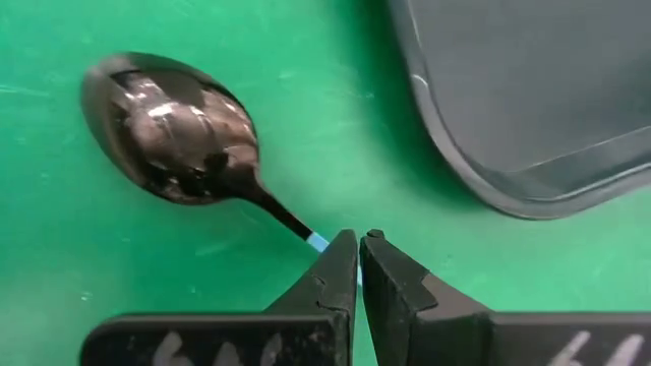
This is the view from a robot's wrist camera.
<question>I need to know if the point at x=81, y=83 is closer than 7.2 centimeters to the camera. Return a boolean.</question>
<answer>false</answer>
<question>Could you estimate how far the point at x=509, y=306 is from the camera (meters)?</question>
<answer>That's 0.179 meters.</answer>
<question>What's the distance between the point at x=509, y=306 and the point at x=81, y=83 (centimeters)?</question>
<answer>Estimated: 21.9 centimeters.</answer>
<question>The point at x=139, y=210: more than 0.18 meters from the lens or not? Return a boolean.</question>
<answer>false</answer>
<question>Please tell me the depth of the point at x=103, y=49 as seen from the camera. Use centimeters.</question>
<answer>The point at x=103, y=49 sits about 11.3 centimeters away.</answer>
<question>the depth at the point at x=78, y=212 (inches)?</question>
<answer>The camera is 4.4 inches from the point at x=78, y=212.</answer>
